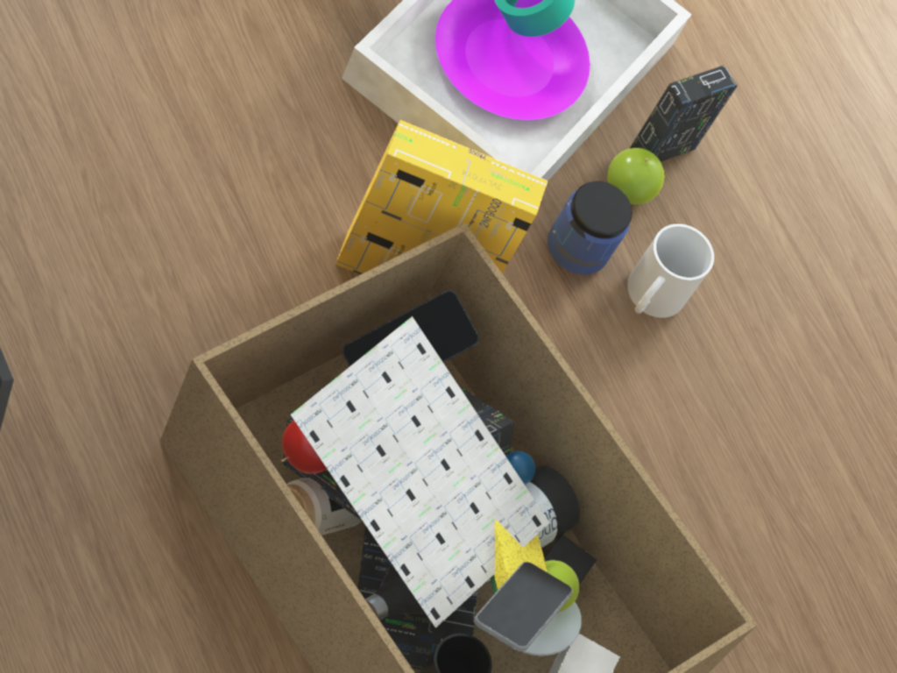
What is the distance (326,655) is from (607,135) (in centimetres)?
91.2

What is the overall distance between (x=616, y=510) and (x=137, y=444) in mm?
586

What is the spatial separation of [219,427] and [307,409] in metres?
0.121

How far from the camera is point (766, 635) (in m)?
3.166

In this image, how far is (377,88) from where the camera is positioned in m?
3.353

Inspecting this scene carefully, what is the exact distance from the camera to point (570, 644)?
2994mm

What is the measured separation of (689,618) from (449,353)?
16.91 inches

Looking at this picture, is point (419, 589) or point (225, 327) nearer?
point (419, 589)

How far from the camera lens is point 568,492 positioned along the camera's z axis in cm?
308.2

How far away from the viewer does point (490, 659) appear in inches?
116.16

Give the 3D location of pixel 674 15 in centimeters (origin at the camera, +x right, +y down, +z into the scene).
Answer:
(31.5, -44.7, 350.4)

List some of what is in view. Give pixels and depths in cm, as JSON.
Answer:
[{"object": "box", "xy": [685, 113], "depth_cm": 334.6}, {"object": "phone", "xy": [523, 606], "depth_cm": 287.5}]

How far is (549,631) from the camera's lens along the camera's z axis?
3.004 m

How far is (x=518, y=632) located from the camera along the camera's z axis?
2.837 metres

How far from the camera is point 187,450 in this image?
3008 millimetres

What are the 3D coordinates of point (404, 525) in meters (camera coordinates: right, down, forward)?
(-0.051, 0.216, 2.880)

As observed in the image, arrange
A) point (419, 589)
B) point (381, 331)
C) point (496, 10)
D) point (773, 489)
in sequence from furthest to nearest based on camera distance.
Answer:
1. point (496, 10)
2. point (773, 489)
3. point (381, 331)
4. point (419, 589)
